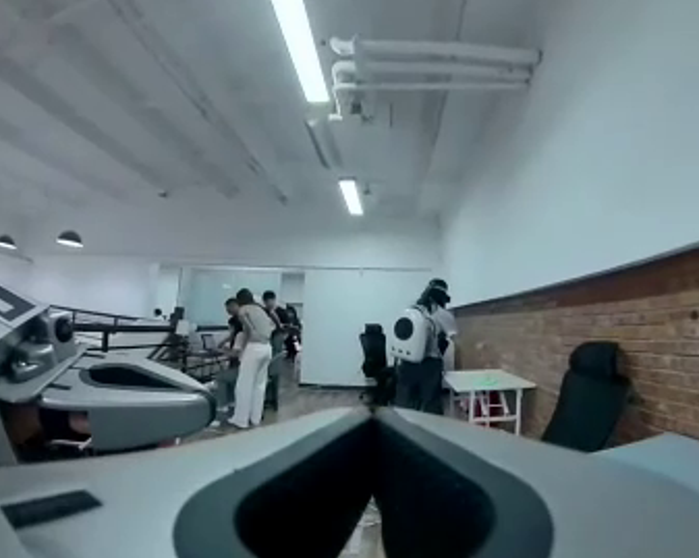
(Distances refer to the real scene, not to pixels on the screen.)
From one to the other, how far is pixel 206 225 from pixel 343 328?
10.015ft

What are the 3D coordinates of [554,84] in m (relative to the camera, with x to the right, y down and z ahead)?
(1.098, -1.038, 1.268)

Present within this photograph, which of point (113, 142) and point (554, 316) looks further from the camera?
point (113, 142)

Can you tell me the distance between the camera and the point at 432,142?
3050 mm

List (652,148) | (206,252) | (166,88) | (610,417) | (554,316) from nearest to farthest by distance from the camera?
(652,148), (610,417), (554,316), (166,88), (206,252)

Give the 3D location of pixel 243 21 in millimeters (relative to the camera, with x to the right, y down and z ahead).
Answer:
(-829, -1856, 1809)

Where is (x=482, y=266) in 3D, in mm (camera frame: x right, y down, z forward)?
(1277, -105, 2837)

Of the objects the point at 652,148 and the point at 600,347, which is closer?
the point at 652,148

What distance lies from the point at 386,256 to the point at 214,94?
335.2cm

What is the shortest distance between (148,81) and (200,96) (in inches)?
22.53

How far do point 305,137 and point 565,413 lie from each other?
3.533 meters

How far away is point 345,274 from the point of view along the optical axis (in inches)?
199.62

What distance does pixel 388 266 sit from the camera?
4.960 meters

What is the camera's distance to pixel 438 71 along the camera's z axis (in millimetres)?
1585

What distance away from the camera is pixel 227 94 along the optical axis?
269.0 centimetres

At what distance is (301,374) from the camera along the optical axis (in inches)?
198.17

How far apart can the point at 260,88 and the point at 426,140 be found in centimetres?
180.2

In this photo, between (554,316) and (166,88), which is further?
(166,88)

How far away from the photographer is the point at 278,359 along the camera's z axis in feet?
12.418

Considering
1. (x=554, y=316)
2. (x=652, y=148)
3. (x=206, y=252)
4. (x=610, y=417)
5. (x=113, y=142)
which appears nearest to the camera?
(x=652, y=148)

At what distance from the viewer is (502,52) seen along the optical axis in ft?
4.529

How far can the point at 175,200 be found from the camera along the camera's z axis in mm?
5465

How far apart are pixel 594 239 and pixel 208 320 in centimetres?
579.4
